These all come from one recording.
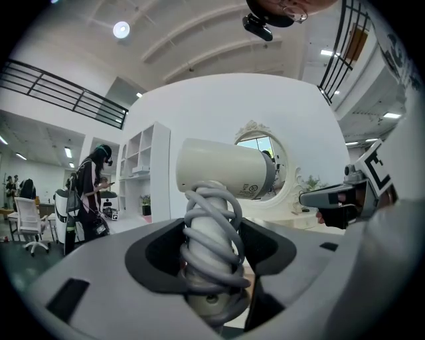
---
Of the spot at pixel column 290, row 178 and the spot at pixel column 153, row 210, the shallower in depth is the spot at pixel column 290, row 178.
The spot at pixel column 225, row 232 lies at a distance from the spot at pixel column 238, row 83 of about 56.6 inches.
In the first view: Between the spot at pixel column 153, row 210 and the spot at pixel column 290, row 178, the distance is 49.4 inches.
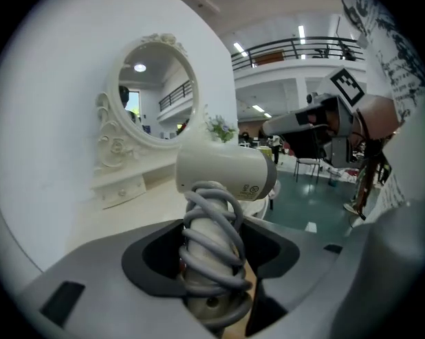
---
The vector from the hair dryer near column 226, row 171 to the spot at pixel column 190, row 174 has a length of 1.3 inches.
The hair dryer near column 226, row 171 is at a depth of 3.8 inches.
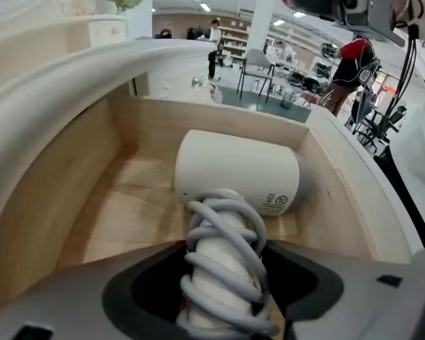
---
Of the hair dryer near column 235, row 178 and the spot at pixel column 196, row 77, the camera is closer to the hair dryer near column 235, row 178.
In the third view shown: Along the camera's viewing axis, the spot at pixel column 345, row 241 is 3.0 inches out.
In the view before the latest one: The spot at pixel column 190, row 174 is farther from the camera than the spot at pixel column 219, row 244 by 1.2 inches.
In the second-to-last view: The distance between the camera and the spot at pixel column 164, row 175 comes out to 19.7 inches.
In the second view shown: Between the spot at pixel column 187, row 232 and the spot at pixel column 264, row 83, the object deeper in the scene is the spot at pixel column 264, row 83.
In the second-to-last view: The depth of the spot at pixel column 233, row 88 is 39.6 inches.
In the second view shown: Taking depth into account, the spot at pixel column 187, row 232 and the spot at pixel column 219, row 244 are 1.0 inches apart.
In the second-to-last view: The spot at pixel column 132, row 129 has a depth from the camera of 13.9 inches.
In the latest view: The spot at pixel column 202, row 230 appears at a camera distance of 3.2 inches.
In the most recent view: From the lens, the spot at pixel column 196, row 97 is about 13.3 inches away.
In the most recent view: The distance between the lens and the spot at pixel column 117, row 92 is 6.0 inches.
